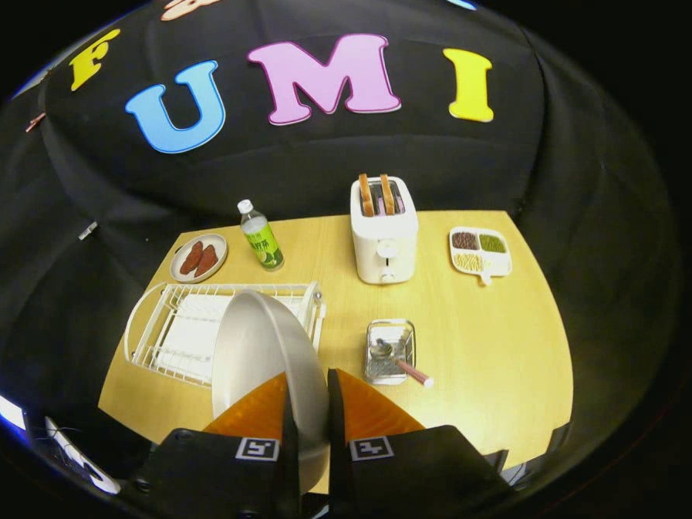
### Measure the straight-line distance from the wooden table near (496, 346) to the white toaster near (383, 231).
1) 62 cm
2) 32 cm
2

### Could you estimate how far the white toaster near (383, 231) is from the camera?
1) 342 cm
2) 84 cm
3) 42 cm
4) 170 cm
3

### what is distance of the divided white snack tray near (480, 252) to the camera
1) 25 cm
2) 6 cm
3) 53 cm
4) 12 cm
3

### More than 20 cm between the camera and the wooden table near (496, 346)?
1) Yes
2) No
1

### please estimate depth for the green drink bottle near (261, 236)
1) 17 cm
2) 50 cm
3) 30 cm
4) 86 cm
2

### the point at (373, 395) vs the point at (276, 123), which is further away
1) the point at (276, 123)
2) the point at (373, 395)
1

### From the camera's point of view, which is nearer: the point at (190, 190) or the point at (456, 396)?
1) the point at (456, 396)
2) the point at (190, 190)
1

